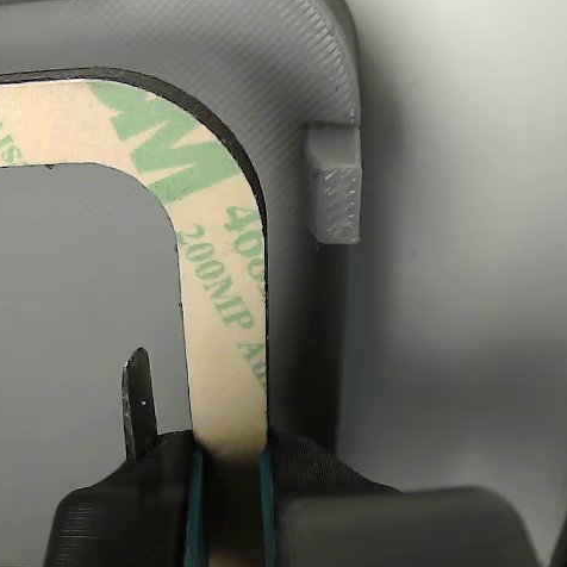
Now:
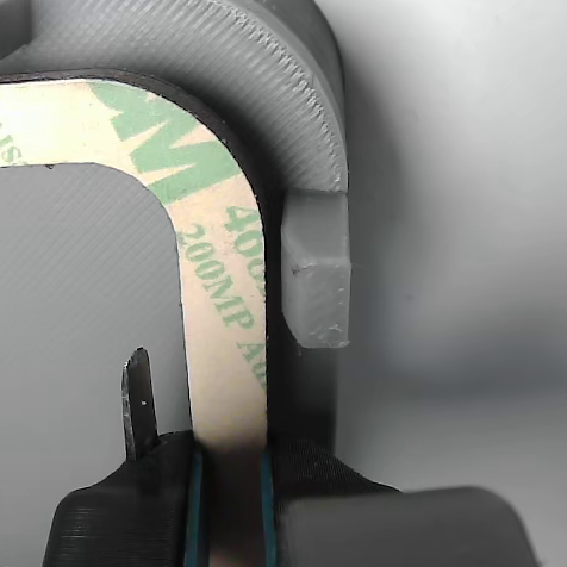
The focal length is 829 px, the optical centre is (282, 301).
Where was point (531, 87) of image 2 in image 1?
[522, 64]
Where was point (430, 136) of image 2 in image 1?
[432, 105]
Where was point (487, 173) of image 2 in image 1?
[483, 140]
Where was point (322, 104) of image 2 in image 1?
[340, 49]
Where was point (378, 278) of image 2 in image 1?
[384, 234]
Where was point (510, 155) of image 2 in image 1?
[503, 124]
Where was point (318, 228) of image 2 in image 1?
[335, 146]
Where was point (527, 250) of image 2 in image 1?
[519, 213]
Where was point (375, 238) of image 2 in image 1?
[382, 197]
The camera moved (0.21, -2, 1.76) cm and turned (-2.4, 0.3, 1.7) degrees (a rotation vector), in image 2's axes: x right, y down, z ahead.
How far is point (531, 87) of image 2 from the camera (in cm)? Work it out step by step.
Same point in image 1: (522, 64)
Lens distortion: too large to triangulate
Estimated depth ≈ 15.4 cm
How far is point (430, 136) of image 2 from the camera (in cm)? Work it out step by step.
Same point in image 1: (432, 105)
Lens distortion: too large to triangulate
Estimated depth ≈ 16.1 cm
